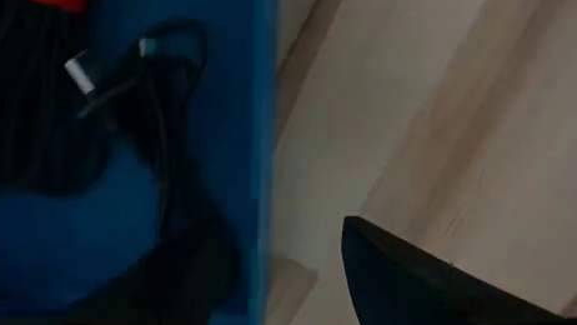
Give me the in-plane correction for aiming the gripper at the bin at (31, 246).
12.3 centimetres to the left; 5.4 centimetres down
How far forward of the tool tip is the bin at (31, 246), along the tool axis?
8.4 centimetres
